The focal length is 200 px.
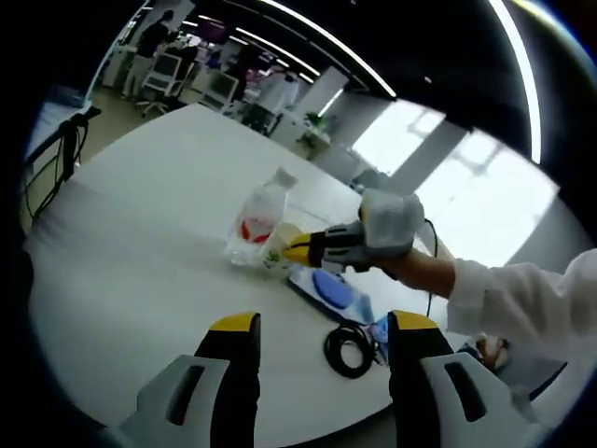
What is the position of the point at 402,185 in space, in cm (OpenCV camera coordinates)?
(140.2, -75.2, 300.4)

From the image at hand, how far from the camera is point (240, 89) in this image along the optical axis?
1.89 metres

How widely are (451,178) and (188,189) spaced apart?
3043mm

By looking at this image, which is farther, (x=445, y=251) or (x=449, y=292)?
(x=445, y=251)

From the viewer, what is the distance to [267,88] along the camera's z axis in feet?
6.76

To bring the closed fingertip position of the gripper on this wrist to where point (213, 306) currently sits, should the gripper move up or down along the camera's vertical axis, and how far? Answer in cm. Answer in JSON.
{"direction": "down", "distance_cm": 5.2}

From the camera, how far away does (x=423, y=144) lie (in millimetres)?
2832

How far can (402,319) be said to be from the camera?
0.303 feet

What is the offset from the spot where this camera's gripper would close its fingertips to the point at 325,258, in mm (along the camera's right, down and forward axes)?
(12, -15, 136)

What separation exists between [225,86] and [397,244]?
2.65m

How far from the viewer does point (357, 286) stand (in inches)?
19.81

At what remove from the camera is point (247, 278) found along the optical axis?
0.30 meters

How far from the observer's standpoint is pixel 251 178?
0.55m

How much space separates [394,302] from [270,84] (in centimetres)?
274.9

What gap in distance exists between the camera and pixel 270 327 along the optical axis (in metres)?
0.27

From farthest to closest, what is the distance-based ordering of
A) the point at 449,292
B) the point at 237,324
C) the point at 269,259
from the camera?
1. the point at 269,259
2. the point at 449,292
3. the point at 237,324

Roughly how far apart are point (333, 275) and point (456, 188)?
2.71 m

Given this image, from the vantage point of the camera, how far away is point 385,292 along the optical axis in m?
0.58

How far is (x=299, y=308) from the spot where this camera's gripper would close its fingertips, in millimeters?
224

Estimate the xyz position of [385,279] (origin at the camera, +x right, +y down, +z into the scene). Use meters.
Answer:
(0.237, 0.169, 0.648)

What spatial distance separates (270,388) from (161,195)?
0.36 metres

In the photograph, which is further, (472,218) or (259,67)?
(259,67)

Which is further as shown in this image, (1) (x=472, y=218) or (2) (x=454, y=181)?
(2) (x=454, y=181)

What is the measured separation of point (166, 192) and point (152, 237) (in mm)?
117

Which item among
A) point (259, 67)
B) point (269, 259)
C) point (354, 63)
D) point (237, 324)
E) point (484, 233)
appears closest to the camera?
point (237, 324)

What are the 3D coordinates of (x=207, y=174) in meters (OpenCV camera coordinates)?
(-0.272, -0.140, 0.422)

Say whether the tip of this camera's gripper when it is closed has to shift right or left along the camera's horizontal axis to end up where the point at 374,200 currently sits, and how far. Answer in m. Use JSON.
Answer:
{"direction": "right", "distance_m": 0.069}
